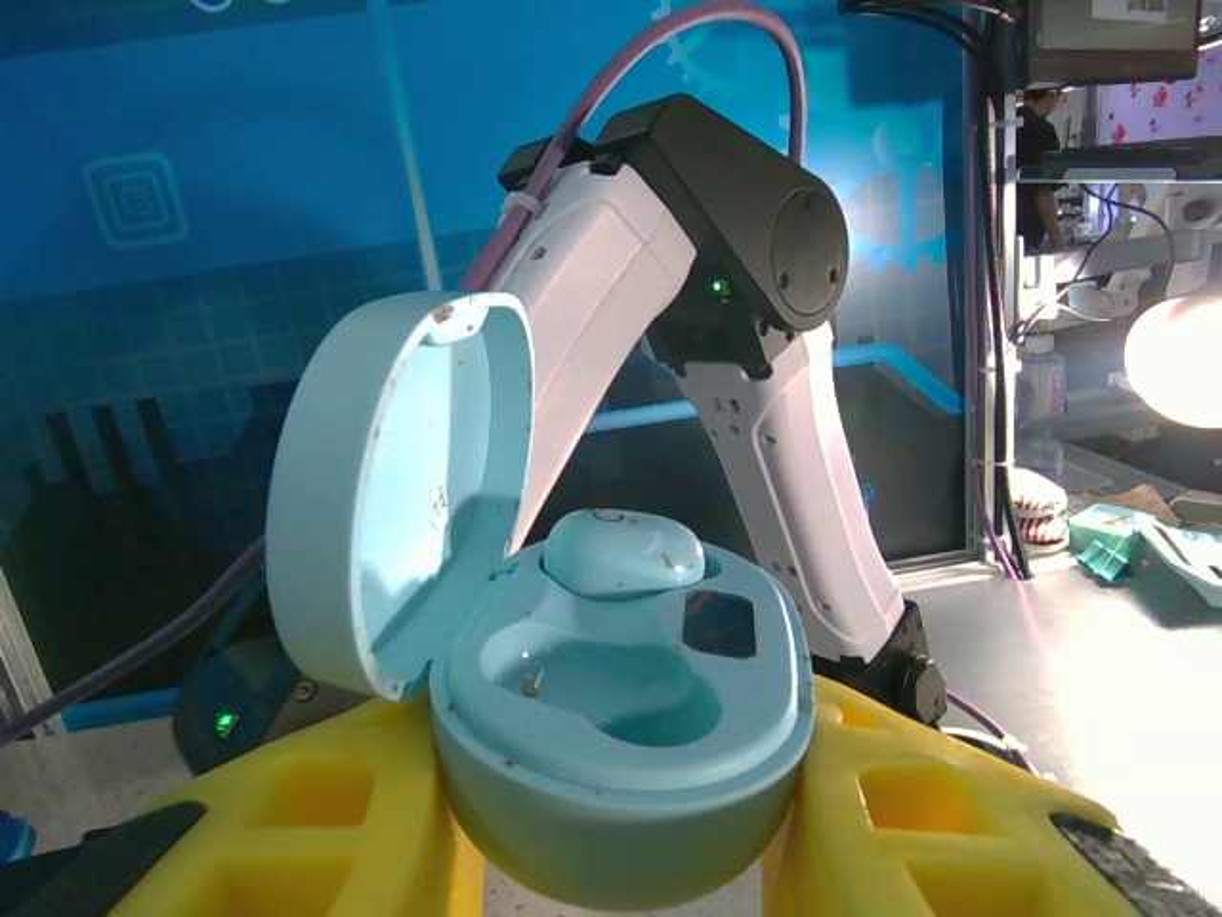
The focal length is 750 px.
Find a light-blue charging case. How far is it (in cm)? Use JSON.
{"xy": [625, 707], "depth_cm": 7.6}
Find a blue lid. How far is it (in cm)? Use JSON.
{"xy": [405, 440], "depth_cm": 8.2}
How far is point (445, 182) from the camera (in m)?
0.667
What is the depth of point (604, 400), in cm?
72.8
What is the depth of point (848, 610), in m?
0.390
